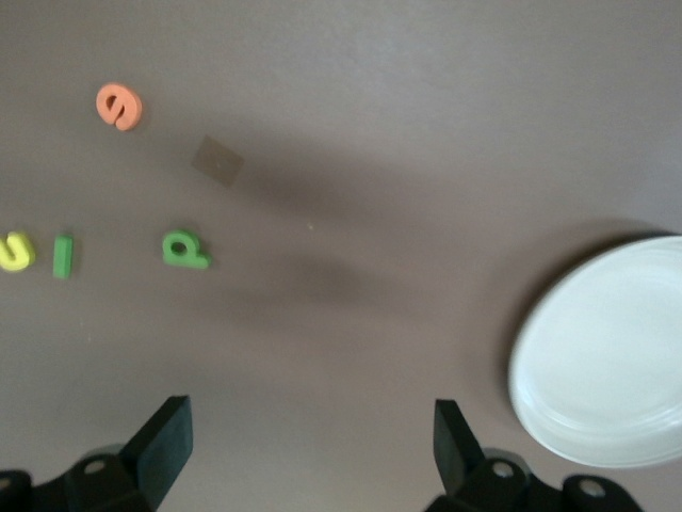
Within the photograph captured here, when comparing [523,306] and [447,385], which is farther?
[447,385]

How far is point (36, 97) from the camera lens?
0.265 metres

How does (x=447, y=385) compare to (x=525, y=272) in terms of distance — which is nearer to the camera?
(x=525, y=272)

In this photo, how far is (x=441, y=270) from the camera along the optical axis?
0.998ft

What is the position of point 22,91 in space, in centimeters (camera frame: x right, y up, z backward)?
(-20.7, 10.7, -26.4)

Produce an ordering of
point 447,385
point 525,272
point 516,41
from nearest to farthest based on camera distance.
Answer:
point 516,41
point 525,272
point 447,385

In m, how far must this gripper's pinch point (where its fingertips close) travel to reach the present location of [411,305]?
0.164

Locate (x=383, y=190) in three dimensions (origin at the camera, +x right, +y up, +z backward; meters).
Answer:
(0.027, 0.046, -0.285)

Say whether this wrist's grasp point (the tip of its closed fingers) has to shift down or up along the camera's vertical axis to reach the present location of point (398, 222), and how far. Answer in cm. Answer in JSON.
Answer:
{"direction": "up", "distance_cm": 8.5}

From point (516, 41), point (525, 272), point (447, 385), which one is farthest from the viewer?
point (447, 385)

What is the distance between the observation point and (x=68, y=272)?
303 millimetres

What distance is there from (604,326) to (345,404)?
212 mm

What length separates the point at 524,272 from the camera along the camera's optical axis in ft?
0.997

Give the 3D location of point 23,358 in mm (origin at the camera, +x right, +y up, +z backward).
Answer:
(-260, -82, -332)

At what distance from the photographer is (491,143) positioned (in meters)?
0.274

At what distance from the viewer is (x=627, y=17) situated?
0.249 meters

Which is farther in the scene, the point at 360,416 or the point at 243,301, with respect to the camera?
the point at 360,416

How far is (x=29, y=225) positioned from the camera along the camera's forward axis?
0.294 m

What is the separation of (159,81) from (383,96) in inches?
5.66

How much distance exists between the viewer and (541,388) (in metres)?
0.326

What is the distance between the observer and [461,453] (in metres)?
0.114

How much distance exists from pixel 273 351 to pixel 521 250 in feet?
0.668

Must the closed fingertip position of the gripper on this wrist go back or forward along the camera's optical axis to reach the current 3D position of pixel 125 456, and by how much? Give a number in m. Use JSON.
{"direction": "back", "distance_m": 0.050}

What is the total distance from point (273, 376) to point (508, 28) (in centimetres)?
29.8

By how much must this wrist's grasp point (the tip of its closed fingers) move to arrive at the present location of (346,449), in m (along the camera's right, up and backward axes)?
(0.014, -0.108, -0.196)

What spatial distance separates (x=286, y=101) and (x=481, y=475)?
0.776 feet

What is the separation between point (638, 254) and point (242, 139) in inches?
11.37
